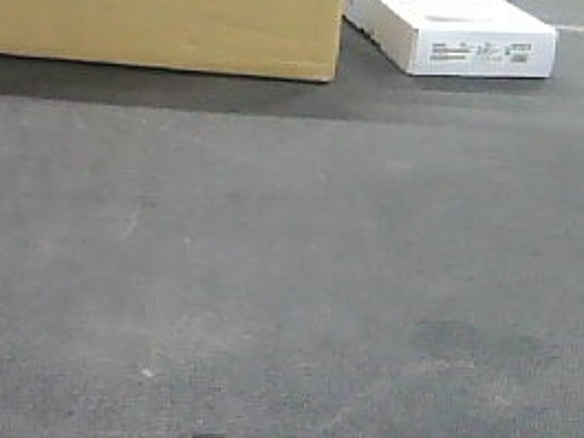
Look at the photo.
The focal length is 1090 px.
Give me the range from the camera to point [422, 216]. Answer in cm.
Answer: approx. 70.3 centimetres
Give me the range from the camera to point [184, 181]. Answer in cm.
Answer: approx. 72.3 centimetres
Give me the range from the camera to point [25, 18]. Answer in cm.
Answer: approx. 96.5 centimetres
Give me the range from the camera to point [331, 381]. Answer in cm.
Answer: approx. 49.6 centimetres
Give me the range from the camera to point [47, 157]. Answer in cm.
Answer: approx. 74.0 centimetres
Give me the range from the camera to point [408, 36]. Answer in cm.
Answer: approx. 105.8 centimetres
